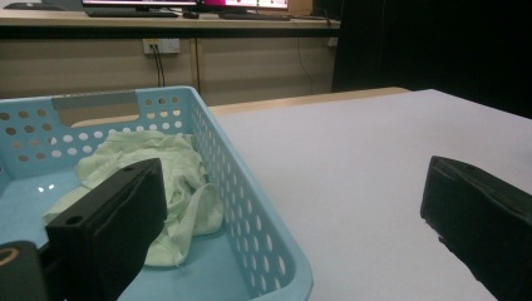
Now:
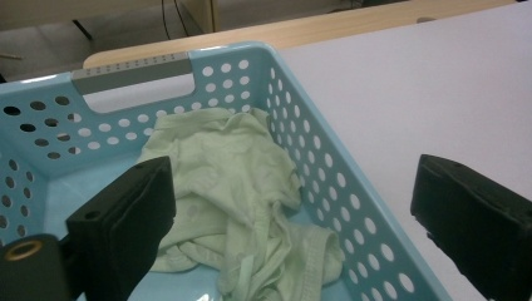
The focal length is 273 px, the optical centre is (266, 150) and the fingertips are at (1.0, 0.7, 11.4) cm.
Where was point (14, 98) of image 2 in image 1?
[7, 106]
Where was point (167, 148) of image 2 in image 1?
[112, 155]
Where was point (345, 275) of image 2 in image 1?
[228, 231]
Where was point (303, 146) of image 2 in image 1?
[211, 154]
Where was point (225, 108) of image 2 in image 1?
[162, 132]
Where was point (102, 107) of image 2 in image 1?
[70, 125]
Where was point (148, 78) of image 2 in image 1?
[106, 103]
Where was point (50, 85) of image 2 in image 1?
[35, 100]
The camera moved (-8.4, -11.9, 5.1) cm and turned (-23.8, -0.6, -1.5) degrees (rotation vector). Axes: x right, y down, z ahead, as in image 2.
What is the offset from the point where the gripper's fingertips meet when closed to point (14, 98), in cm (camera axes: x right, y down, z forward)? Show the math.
In image 1: (7, 106)
Lens distortion: small
Corrected for the turn = (7, 106) rotated by (23.8, 0.6, 1.5) degrees = (-31, -34)
Parallax in y = -34 - 98 = -132 px
Pixels from centre = -34 - 150 = -184 px
Depth = (focal length * move down - pixels from centre * move ahead) / parallax = (273 * (-11.9) - (-184) * 5.1) / (-132) = (-3248.7 - (-938.4)) / (-132) = -2310.3 / (-132) = 17.5 cm
Right of the camera: about -16.3 cm
Down from the camera: about -3.4 cm
From the fingertips = (right, down, depth) - fingertips = (-16.3, -3.4, 17.5) - (1.0, 0.7, 11.4) = (-17.3, -4.1, 6.1) cm
Is that point where the fingertips would close? no
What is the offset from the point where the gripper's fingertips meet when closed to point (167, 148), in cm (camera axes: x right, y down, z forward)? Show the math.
In image 1: (112, 155)
Lens distortion: small
Corrected for the turn = (112, 155) rotated by (23.8, 0.6, 1.5) degrees = (104, 31)
Parallax in y = 31 - 148 = -117 px
Pixels from centre = 31 - 150 = -119 px
Depth = (focal length * move down - pixels from centre * move ahead) / parallax = (273 * (-11.9) - (-119) * 5.1) / (-117) = (-3248.7 - (-606.9)) / (-117) = -2641.8 / (-117) = 22.6 cm
Right of the camera = (x - centre x) * depth / focal length = (167 - 266) * 22.6 / 273 = -8.2 cm
Down from the camera = (y - centre y) * depth / focal length = (148 - 150) * 22.6 / 273 = -0.2 cm
From the fingertips = (right, down, depth) - fingertips = (-8.2, -0.2, 22.6) - (1.0, 0.7, 11.4) = (-9.2, -0.9, 11.2) cm
Is that point where the fingertips would close? no
